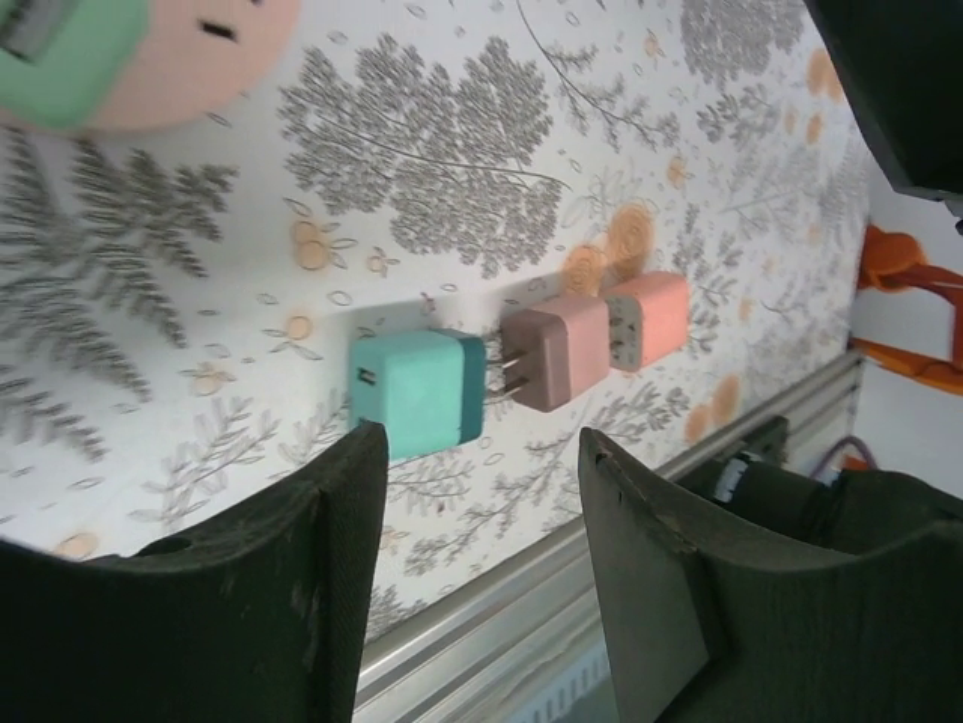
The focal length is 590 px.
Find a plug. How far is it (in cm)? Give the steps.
Position in the image: (647, 305)
Endpoints: (643, 274), (653, 361)
Apparent size = √((653 − 643)² + (361 − 274)²) = 88 px
Physical size ≈ 4.5 cm
Distance from the camera = focal length × physical size / apparent size = 590 × 4.5 / 88 = 30.2 cm
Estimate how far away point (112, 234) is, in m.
0.15
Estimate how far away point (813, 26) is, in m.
0.40
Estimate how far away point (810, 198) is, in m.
0.45
